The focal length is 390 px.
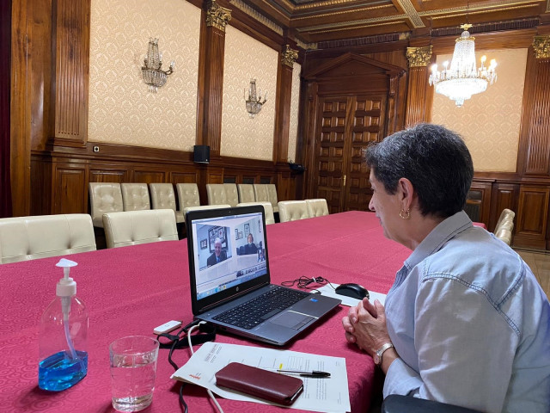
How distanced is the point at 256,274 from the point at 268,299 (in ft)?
0.38

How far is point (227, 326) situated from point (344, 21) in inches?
273

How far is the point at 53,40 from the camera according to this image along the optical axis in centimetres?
391

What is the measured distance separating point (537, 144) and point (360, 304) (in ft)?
21.6

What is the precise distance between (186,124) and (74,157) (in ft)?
5.73

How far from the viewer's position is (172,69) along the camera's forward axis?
16.2ft

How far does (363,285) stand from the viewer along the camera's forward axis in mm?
1500

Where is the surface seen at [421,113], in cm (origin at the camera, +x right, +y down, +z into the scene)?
(257, -164, 692)

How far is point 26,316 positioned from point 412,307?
95 centimetres

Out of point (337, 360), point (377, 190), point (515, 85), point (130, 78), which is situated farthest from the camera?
point (515, 85)

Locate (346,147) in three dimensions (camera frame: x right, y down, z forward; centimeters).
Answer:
(139, -114, 763)

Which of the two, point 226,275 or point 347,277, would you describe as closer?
point 226,275

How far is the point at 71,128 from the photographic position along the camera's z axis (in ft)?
13.4

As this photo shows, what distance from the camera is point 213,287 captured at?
1.06m

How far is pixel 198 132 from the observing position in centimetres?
570

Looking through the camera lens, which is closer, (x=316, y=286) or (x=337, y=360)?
(x=337, y=360)

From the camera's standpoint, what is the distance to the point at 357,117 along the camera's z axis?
7520 mm

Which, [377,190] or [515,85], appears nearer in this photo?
[377,190]

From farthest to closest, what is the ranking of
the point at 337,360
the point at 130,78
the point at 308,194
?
1. the point at 308,194
2. the point at 130,78
3. the point at 337,360

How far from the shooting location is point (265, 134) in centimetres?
708

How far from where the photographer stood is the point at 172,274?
1463mm

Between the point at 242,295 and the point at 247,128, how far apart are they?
18.7 ft

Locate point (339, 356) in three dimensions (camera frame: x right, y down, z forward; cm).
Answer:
(15, 34, 91)
